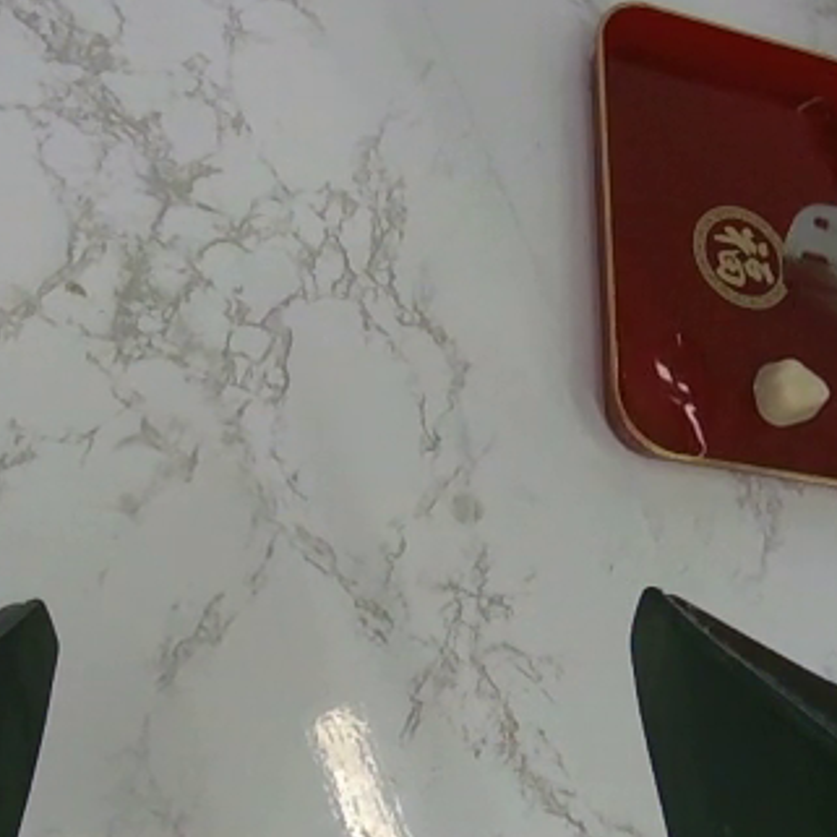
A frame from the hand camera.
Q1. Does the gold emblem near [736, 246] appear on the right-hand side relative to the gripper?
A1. Yes

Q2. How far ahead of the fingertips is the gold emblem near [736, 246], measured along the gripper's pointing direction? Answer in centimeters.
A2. 32.8 centimeters

